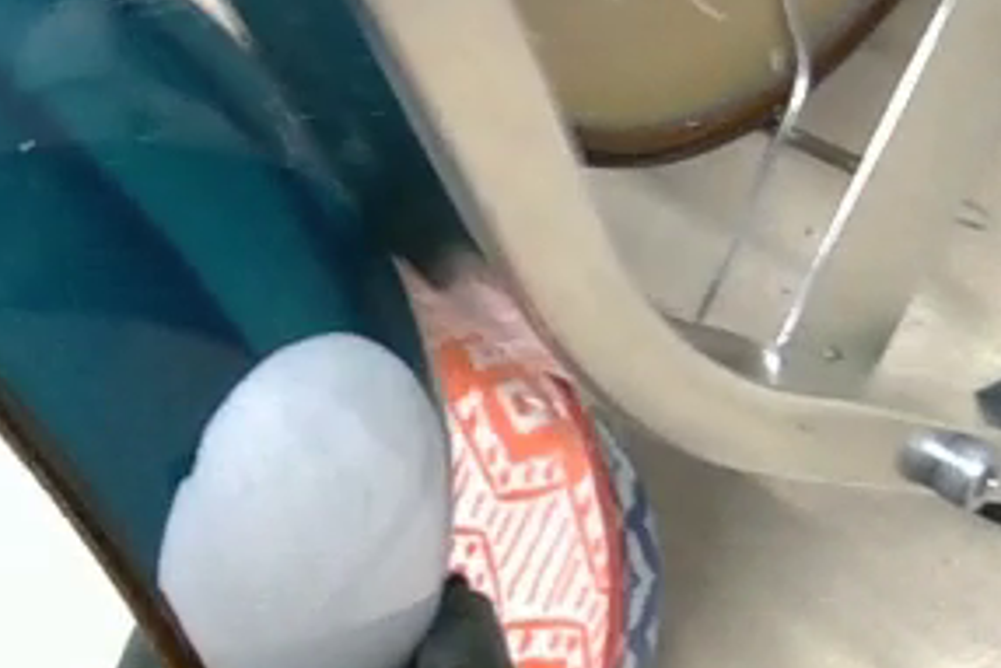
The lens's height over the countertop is 24.8 cm.
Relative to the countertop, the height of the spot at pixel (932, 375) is 0.0 cm.
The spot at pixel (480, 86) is 17.1 cm above the countertop.
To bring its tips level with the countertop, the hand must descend 13.6 cm.
